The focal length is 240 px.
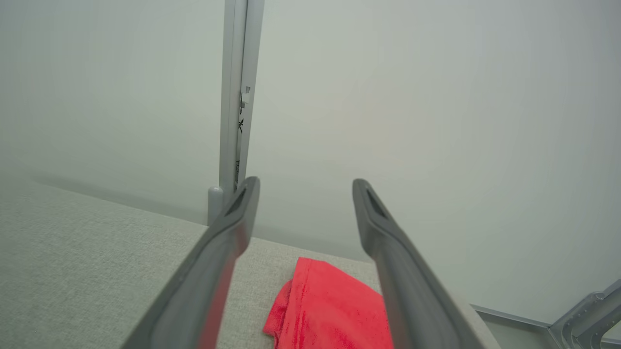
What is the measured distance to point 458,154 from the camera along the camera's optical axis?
0.488m

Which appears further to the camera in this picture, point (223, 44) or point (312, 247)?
point (312, 247)

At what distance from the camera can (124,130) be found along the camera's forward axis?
552mm

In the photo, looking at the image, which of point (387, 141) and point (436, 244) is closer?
point (387, 141)

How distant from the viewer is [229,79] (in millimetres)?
471

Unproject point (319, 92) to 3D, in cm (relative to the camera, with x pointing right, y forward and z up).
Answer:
(2.1, 46.3, 15.3)

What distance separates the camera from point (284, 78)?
459 mm

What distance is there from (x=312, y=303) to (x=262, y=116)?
0.380 meters

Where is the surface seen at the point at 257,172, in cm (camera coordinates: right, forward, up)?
(-12.4, 57.1, -0.4)

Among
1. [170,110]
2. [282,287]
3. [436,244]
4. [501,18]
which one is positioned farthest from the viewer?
[436,244]

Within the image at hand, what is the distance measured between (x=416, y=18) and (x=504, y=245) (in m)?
0.577

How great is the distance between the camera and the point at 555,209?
0.519 metres

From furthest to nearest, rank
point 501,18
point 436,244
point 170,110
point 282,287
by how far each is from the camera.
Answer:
1. point 436,244
2. point 170,110
3. point 501,18
4. point 282,287

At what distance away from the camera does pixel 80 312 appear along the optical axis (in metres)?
0.197

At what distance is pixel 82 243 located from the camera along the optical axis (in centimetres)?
25.9

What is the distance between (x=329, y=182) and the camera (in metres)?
0.560

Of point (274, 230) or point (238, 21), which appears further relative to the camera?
point (274, 230)

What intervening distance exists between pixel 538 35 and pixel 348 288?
508 millimetres

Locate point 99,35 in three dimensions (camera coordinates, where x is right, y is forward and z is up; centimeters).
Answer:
(-41.7, 45.3, 27.0)

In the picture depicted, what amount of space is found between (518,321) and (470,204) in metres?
0.472

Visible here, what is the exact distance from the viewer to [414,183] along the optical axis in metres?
0.533

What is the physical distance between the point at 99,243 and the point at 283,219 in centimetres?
41.2

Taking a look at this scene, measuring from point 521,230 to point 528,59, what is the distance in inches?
15.55
